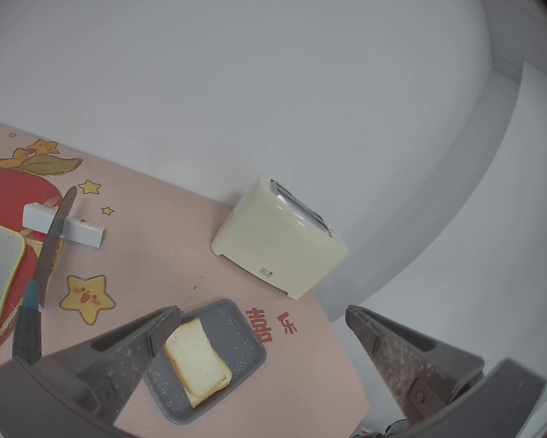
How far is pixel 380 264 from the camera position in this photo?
109.7 cm

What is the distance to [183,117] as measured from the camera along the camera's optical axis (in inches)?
12.65

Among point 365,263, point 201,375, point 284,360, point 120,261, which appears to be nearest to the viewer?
point 201,375

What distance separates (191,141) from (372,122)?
1.870 feet

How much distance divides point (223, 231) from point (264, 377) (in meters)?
0.24

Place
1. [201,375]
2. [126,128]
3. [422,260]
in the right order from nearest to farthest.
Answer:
1. [201,375]
2. [126,128]
3. [422,260]

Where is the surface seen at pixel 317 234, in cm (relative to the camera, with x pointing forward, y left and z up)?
(31.4, -7.8, -2.6)

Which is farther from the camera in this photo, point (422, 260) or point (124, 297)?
point (422, 260)

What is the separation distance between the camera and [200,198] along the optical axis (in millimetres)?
448

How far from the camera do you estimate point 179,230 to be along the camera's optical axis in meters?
0.31

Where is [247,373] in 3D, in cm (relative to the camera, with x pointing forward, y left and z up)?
(17.9, 2.9, -19.4)

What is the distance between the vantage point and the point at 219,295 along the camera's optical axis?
26.1 cm

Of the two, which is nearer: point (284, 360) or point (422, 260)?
point (284, 360)

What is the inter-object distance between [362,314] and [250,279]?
0.28 metres

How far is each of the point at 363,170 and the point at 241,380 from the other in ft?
2.40

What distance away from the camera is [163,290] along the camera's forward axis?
0.666ft

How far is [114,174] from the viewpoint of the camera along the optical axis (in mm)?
285

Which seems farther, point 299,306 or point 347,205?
point 347,205

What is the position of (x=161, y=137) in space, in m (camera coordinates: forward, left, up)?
(0.325, 0.238, 0.179)

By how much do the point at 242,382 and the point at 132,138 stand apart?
1.557 feet

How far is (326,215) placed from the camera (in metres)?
0.73

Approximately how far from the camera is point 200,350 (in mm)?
163

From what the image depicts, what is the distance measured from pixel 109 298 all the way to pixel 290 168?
506mm
